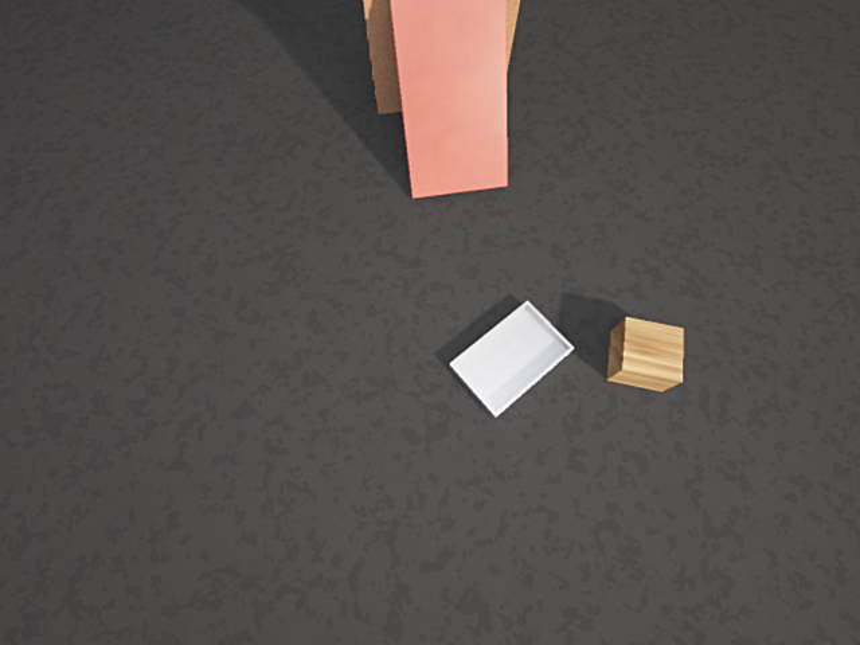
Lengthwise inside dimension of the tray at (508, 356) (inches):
3.2
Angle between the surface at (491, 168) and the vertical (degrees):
38
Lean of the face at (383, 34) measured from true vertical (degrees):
0
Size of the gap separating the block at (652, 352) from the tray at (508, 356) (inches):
1.2
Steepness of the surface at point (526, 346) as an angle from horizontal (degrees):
0
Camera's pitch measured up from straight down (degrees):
21
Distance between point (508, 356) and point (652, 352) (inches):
4.2
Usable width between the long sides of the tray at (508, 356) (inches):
1.9
